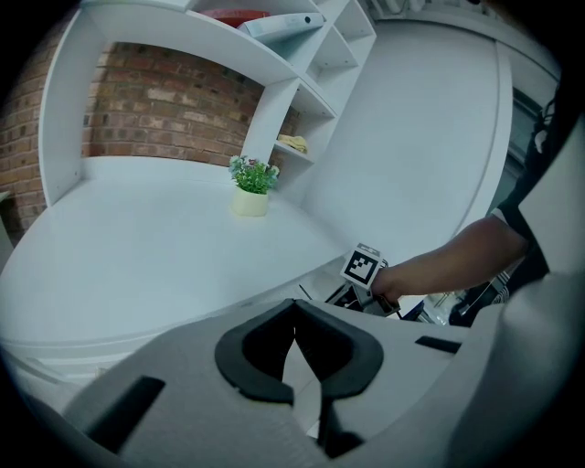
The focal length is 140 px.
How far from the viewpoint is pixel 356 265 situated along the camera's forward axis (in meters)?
0.258

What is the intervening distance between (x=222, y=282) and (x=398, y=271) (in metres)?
0.325

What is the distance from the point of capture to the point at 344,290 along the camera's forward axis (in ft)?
0.922

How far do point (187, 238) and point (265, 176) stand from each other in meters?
0.280

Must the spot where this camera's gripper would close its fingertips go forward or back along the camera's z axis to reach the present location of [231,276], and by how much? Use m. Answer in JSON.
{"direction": "forward", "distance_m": 0.114}

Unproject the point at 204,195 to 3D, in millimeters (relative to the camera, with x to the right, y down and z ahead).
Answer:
(-319, -130, 439)

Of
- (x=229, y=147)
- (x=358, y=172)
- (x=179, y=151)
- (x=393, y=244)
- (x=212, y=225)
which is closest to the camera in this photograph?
(x=212, y=225)

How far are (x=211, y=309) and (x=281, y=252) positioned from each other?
209 mm

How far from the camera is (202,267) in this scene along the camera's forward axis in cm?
21.1

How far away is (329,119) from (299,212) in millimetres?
493

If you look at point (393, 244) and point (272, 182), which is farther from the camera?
point (393, 244)

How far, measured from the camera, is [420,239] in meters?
0.593

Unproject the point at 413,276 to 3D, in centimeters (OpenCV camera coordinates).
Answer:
(22.9, 8.6, 20.6)

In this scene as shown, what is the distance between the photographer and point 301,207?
3.811 feet

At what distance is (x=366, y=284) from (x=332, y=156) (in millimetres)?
958

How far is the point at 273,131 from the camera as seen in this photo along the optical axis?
0.426 metres

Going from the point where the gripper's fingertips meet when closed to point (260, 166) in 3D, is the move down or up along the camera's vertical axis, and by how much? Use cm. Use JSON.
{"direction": "up", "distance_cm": 23.8}

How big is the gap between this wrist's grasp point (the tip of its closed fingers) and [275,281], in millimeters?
157

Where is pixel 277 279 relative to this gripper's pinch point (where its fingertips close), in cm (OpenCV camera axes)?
(-3.9, 4.2, 15.3)

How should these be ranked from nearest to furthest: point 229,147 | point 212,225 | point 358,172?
point 212,225 < point 229,147 < point 358,172

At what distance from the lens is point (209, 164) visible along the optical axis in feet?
1.927

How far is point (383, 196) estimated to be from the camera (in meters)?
0.720

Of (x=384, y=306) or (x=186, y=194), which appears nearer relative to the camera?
(x=384, y=306)

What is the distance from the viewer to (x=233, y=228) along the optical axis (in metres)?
0.348

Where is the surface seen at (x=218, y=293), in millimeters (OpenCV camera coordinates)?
(-115, 96, 186)

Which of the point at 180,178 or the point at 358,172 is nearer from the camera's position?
the point at 180,178

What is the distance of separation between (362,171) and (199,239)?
92.5 cm
